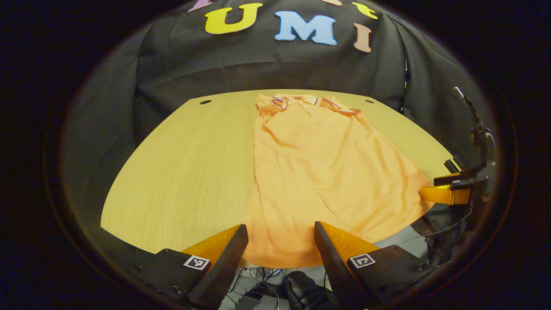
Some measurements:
> Taking depth into account, what's the distance between the black cloth wall seen at [262, 62] and the orange shirt seen at [325, 176]? A rough figure will do.
0.78 m.
> Please report the distance between the lens and the black cloth wall seen at [262, 62]. A rough figure will do.
0.66 m.
> Can you see whether the orange shirt seen at [325, 176] or point [352, 145] is farther from the camera?
Point [352, 145].
> Tell me how far into the scene point [387, 135] sits, measured from the camera. A rough figure will do.
0.34 m.
